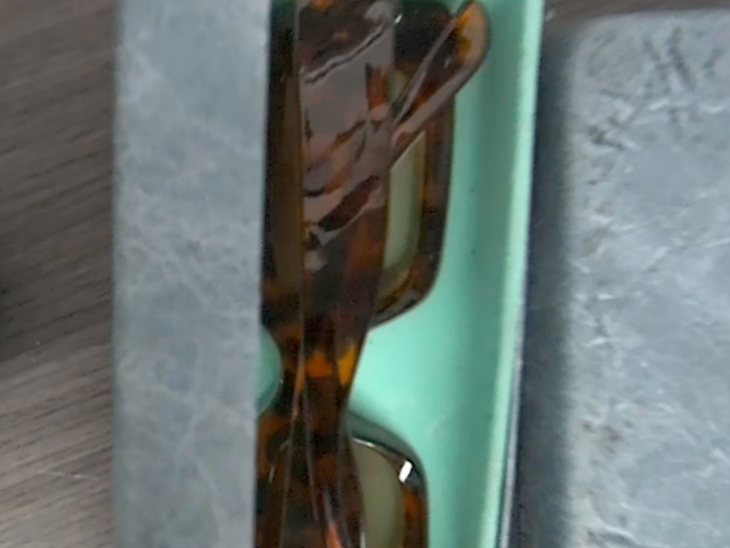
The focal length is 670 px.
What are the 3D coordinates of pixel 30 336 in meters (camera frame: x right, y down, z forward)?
(-0.075, 0.012, 0.138)

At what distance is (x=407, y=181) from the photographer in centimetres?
14.6

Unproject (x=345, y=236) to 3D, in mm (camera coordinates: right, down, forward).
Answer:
(-5, -6, 130)

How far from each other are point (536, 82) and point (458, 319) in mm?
45

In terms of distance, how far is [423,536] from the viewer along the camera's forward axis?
0.15 metres

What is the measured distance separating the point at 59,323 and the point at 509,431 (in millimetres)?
98

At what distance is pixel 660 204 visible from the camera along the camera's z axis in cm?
15.3

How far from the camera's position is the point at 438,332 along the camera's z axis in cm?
15.0

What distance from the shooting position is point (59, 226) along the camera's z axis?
14.1 cm

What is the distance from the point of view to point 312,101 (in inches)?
5.07

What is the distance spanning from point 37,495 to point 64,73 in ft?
0.30

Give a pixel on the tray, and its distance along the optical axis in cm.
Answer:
(502, 133), 14.6 cm

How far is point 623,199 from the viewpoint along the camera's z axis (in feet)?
0.49

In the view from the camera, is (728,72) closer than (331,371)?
No

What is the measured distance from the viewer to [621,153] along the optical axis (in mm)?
149

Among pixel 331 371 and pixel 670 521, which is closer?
pixel 331 371

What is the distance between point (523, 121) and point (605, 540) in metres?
0.08
